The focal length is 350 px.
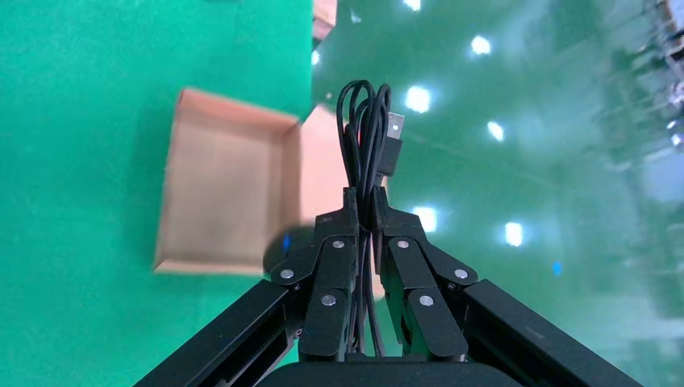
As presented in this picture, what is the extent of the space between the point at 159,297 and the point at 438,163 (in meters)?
1.380

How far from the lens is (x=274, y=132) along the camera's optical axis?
0.548 meters

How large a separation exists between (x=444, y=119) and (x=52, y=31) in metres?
1.537

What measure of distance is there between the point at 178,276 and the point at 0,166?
0.220 meters

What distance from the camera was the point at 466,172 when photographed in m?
1.700

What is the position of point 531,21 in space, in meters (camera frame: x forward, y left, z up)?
(2.497, -1.344, 1.261)

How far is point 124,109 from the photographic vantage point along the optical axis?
17.94 inches

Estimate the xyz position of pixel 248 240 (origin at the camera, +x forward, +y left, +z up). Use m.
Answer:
(0.504, 0.137, -0.062)

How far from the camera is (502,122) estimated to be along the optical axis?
1970 mm

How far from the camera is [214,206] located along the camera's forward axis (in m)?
0.488

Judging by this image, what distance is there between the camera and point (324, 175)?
0.527 metres

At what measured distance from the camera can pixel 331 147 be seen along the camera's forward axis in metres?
0.539

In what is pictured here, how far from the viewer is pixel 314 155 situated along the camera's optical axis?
51.8 centimetres

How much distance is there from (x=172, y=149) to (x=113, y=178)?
0.078m

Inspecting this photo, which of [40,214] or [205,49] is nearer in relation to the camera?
[40,214]

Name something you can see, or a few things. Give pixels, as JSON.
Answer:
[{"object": "coiled thin cable", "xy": [365, 133]}]

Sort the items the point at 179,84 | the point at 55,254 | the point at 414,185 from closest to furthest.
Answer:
the point at 55,254 → the point at 179,84 → the point at 414,185

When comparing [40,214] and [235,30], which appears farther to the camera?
[235,30]
